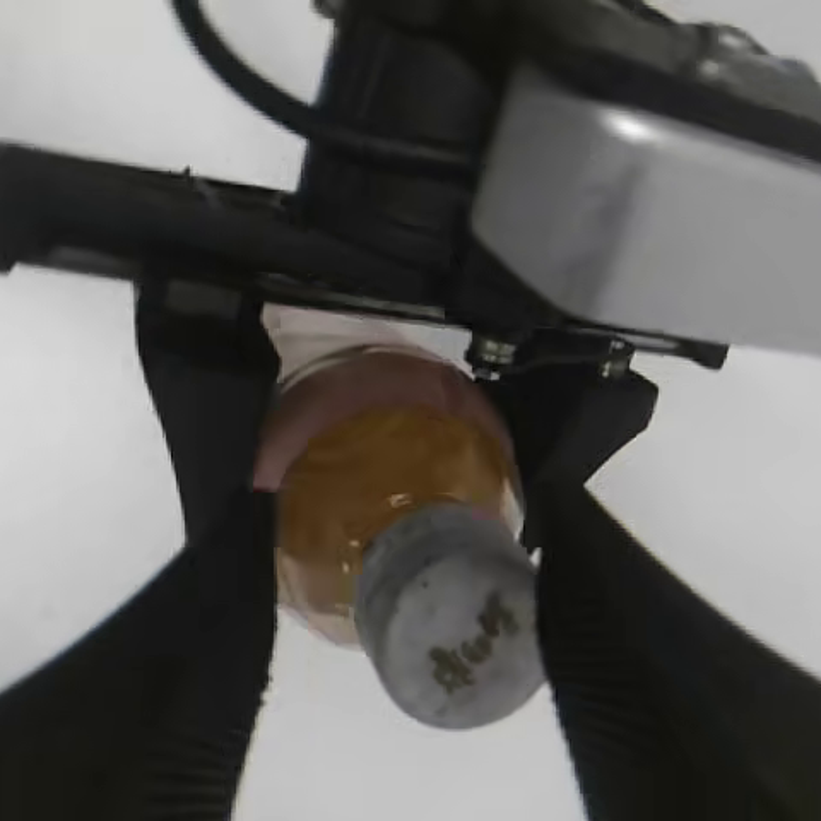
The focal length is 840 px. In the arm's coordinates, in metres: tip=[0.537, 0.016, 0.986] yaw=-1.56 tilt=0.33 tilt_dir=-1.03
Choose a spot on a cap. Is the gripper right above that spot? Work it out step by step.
Cap: at (448, 637)
Spot straight below the gripper: (413, 555)
Gap right in the picture ≈ 0.002 m
Gap up in the picture ≈ -0.009 m
Picture right, in the arm's axes = (cos(yaw), sin(yaw)) = (cos(-1.56), sin(-1.56)) = (0.011, -1.000)
Picture up, in the arm's axes = (-sin(yaw), cos(yaw)) = (1.000, 0.011)
Move = gap right × picture right + gap up × picture up = 0.002 × (0.011, -1.000) + (-0.009) × (1.000, 0.011) = (-0.009, -0.002) m
New position = tip + move = (0.537, 0.016) + (-0.009, -0.002) = (0.528, 0.014) m
Length of the move = √((-0.009)² + (-0.002)²) = 0.009 m
Lined up (within 0.02 m)? 0.009 < 0.02, so yes
